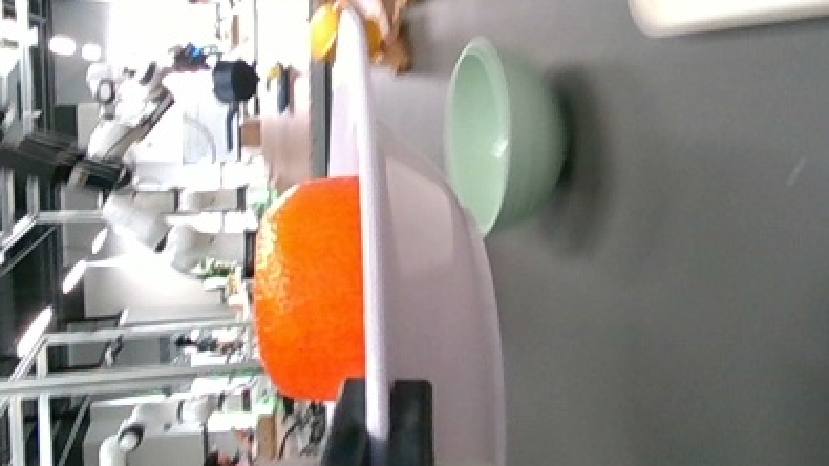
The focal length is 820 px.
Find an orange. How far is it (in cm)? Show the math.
Position in the image: (307, 248)
Opposite edges: (305, 182), (311, 400)
Span in the image = sqrt((311 - 305)**2 + (400 - 182)**2) = 218 px
True span ~ 6.1 cm
Depth = focal length * true span / span in the image = 820 * 6.1 / 218 = 22.9 cm
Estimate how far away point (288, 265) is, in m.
0.218
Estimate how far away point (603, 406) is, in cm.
50.4
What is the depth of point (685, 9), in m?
0.404
